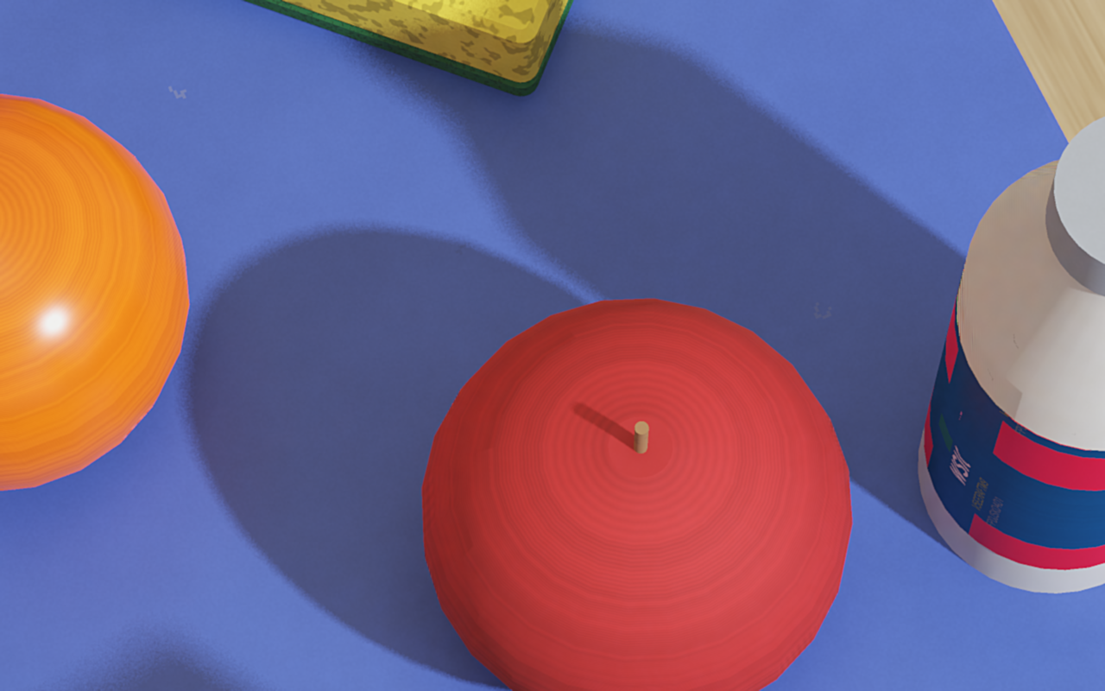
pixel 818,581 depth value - 76 centimeters
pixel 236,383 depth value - 83 centimeters
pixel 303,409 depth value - 82 centimeters
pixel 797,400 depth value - 76 centimeters
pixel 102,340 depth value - 77 centimeters
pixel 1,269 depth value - 76 centimeters
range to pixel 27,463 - 78 centimeters
